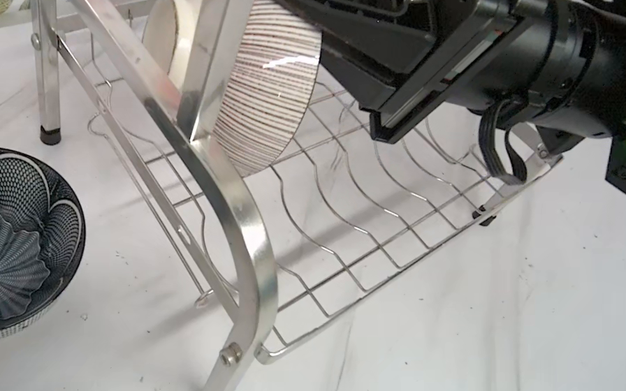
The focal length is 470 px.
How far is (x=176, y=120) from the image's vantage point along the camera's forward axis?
0.185 metres

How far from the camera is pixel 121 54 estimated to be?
198 millimetres

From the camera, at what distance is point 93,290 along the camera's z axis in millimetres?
282

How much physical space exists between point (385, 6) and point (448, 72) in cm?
4.1

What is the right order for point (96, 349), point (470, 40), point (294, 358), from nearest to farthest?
point (470, 40) → point (96, 349) → point (294, 358)

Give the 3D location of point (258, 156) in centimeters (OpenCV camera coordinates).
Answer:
(-3.0, -1.9, 24.7)

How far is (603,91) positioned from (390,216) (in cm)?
19.1

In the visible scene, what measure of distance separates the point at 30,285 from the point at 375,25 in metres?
0.227

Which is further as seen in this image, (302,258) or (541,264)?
(541,264)

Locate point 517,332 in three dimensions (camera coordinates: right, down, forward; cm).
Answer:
(15.0, 10.1, 40.9)

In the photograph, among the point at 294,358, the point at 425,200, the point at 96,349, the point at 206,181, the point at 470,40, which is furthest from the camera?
the point at 425,200

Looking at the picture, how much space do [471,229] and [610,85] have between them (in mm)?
210

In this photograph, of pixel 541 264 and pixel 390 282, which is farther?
pixel 541 264

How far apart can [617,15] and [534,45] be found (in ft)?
0.166

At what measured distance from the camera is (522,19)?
217mm

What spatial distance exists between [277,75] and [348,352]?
19.2 centimetres

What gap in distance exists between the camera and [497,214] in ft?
1.607

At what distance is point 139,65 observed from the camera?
0.196m

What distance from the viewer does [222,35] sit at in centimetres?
15.5

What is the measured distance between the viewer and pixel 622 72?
10.52 inches

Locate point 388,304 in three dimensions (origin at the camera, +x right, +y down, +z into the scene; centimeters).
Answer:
(5.2, 7.8, 37.6)

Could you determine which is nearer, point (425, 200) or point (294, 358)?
point (294, 358)

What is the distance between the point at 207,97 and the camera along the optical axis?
0.171 metres
